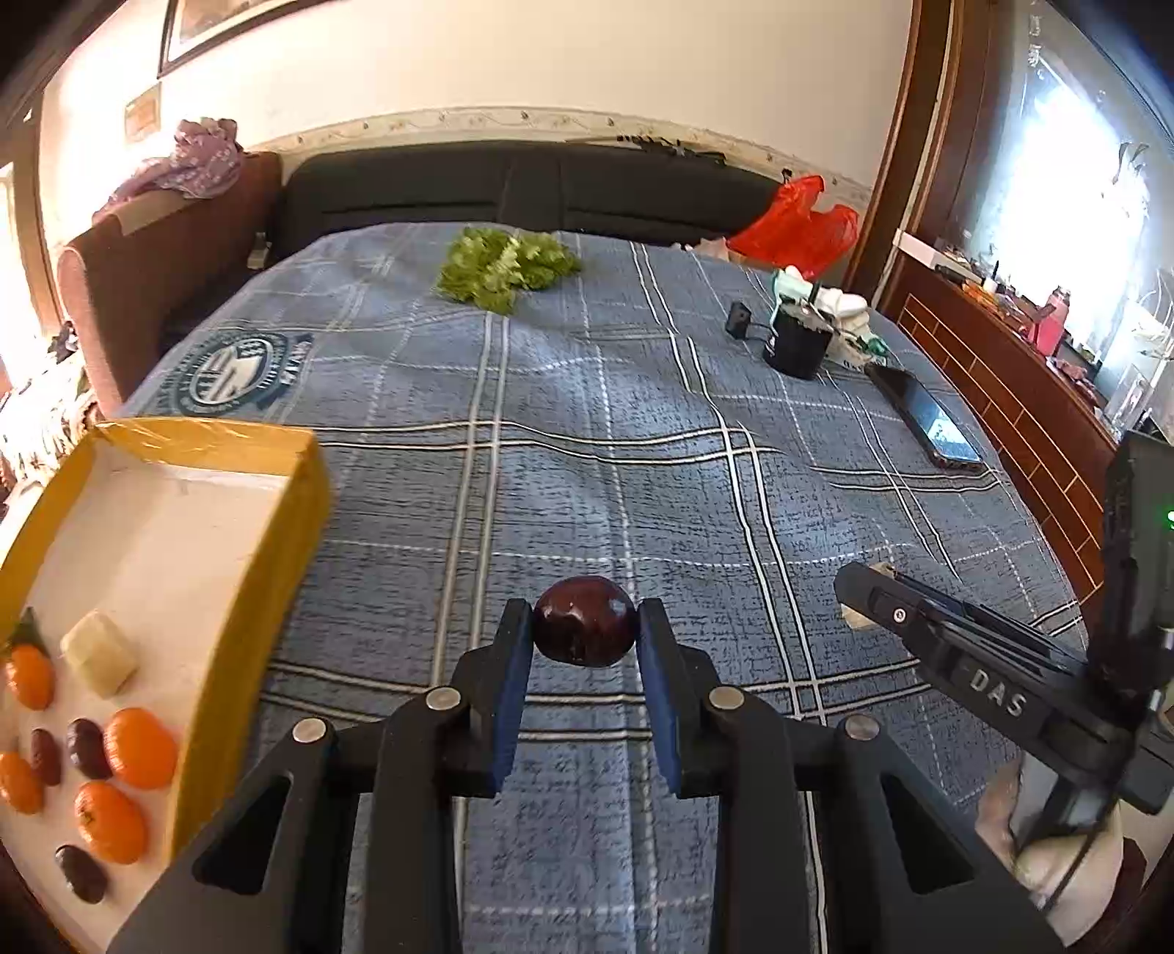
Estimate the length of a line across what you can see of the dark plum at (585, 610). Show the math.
Real size ~ 2.6 cm
Endpoints: (585, 575), (585, 667)
Size in the image = 667 - 575 = 92 px
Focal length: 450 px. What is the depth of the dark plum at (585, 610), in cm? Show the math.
Depth = focal length * real size / size in the image = 450 * 2.6 / 92 = 12.7 cm
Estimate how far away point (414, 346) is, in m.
0.316
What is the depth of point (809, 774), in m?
0.060
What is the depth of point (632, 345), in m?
0.349
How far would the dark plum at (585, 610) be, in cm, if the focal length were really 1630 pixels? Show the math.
Depth = focal length * real size / size in the image = 1630 * 2.6 / 92 = 46.1 cm
